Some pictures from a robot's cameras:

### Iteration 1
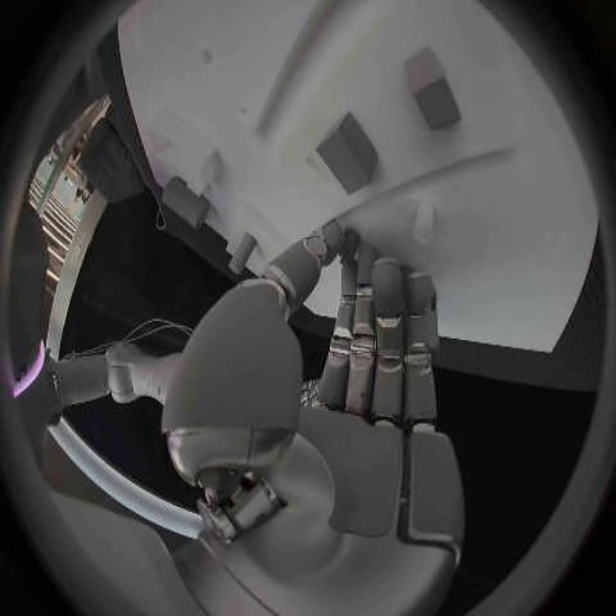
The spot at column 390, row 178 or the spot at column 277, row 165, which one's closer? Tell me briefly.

The closer one is the spot at column 390, row 178.

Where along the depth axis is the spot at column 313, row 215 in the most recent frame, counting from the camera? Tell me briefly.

Roughly 12.4 centimeters from the viewpoint.

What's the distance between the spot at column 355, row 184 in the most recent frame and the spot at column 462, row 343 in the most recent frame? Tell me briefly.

Around 20.0 centimeters, point to point.


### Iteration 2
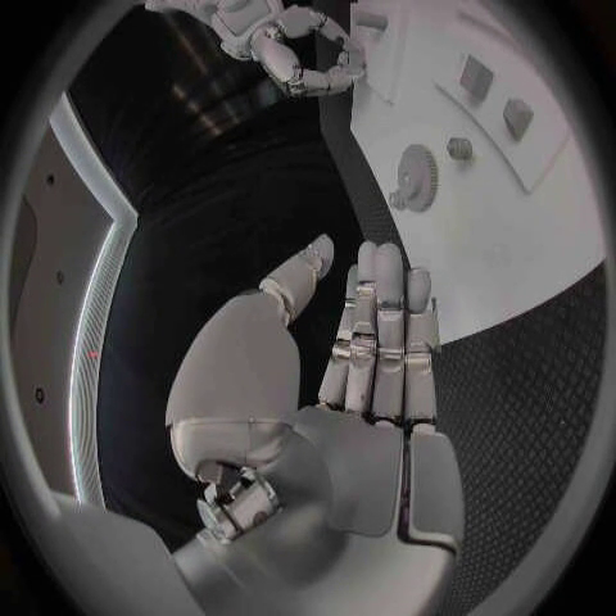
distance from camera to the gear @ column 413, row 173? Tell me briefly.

Approximately 14.4 centimeters.

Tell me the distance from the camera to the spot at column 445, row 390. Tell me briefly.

It's about 17.2 centimeters away.

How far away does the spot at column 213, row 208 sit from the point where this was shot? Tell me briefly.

Its depth is about 112.6 centimeters.

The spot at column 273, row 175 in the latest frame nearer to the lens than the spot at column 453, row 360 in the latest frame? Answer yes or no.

No

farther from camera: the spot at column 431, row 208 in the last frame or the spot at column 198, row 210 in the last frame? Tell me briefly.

the spot at column 198, row 210 in the last frame

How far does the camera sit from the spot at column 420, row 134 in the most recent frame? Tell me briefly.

I'd estimate 12.9 centimeters.

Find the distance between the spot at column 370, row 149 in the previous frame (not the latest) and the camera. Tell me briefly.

That's 5.8 centimeters.

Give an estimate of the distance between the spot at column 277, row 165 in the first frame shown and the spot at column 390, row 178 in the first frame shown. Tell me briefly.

I get 7.2 centimeters.

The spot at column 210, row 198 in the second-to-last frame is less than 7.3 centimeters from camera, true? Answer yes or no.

No

